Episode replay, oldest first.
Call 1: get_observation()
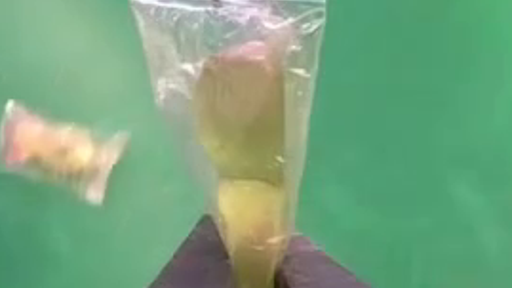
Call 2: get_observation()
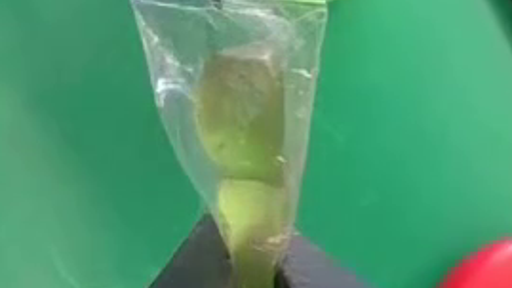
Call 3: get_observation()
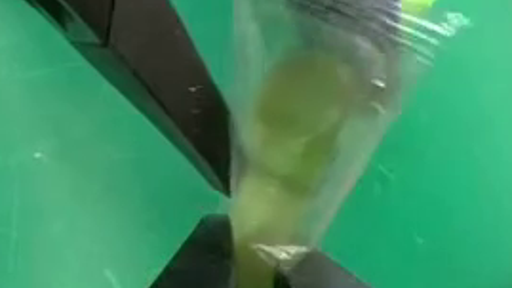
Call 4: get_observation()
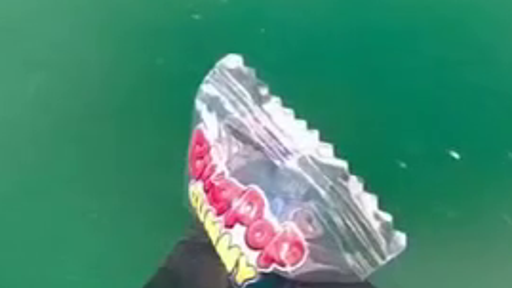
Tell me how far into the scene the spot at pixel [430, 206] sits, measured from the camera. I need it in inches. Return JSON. {"value_in": 3.5}
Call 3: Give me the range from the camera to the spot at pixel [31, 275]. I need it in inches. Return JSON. {"value_in": 13.8}
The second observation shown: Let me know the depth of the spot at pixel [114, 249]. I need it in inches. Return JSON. {"value_in": 13.4}
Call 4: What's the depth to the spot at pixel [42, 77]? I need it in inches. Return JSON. {"value_in": 3.6}
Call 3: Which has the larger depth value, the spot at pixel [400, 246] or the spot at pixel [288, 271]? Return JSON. {"value": "spot at pixel [400, 246]"}
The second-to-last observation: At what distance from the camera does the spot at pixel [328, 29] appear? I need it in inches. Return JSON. {"value_in": 3.3}
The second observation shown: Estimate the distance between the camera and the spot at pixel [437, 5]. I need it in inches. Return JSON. {"value_in": 16.3}
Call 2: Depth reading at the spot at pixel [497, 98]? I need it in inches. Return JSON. {"value_in": 15.5}
